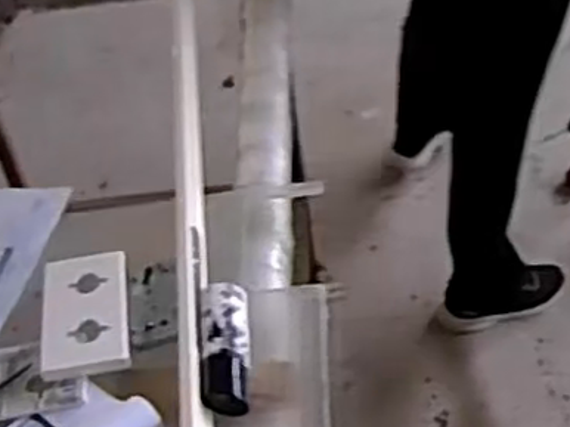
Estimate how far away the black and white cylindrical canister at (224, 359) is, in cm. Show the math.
Opposite edges: (224, 283), (224, 419)
Real span ≈ 14.0 cm
Apparent span = 419 - 283 = 136 px
Focal length ≈ 990 px
Distance from the camera = focal length × real span / apparent span = 990 × 14.0 / 136 = 101.9 cm
